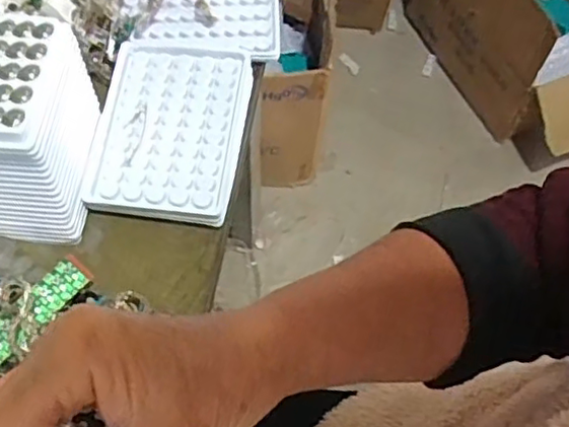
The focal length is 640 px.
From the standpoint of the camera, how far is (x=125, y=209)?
1.383ft

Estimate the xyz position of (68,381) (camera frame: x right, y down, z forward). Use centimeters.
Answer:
(-7.2, 5.6, 20.5)

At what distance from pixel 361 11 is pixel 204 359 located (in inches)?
52.40

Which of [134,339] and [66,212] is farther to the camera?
[66,212]

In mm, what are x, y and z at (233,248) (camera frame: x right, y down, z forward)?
(-96, 68, 1189)

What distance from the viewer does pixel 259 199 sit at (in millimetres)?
1233

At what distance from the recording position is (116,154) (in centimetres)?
43.7

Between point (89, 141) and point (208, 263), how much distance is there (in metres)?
0.116

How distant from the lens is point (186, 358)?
0.222 m

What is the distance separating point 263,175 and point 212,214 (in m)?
0.819

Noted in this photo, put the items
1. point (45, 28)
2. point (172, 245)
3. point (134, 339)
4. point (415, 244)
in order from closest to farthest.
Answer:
point (134, 339)
point (415, 244)
point (45, 28)
point (172, 245)

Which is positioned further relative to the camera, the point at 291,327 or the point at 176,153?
the point at 176,153

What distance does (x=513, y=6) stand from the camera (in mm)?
1167

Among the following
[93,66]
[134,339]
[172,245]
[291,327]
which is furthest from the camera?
[93,66]

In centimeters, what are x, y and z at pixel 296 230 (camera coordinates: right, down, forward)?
(2.1, 3.4, 121.5)

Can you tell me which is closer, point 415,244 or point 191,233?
point 415,244

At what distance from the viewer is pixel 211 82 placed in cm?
45.9

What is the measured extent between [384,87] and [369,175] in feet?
0.803

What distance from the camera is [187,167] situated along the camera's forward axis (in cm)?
43.1

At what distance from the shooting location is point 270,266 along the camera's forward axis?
1.183 m

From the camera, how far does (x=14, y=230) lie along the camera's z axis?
1.357 feet

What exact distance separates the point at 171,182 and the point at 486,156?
0.995 metres

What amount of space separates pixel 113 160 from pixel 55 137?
0.066 meters
